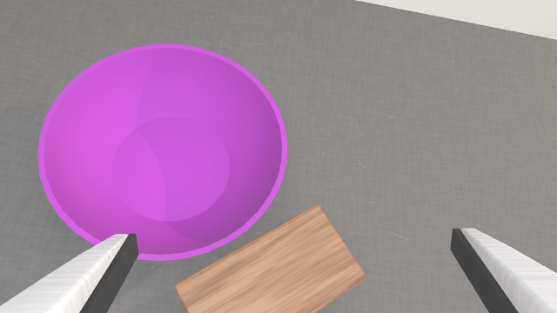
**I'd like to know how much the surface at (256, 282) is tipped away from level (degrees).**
About 0 deg

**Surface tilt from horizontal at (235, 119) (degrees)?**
About 44 deg

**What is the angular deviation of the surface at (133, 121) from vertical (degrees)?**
About 56 deg

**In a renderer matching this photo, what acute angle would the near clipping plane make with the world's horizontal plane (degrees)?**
About 27 deg

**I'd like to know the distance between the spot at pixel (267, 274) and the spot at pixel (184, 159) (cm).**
About 10.6cm

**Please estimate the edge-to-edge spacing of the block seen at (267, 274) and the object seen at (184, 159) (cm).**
About 0.8cm

